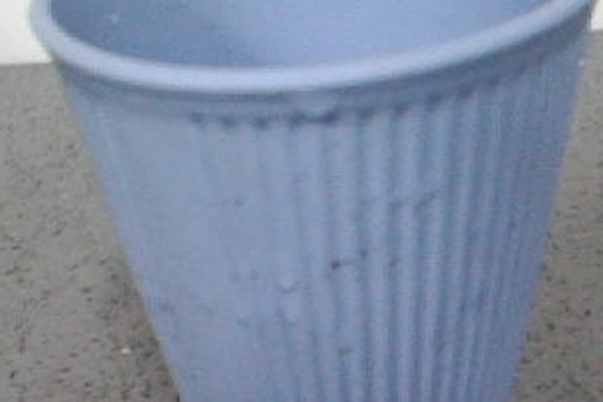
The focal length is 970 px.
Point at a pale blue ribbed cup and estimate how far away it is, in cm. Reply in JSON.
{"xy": [320, 77], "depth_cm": 11.1}
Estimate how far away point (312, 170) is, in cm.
11.9
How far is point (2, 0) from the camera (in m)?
0.386
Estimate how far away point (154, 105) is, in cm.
11.8
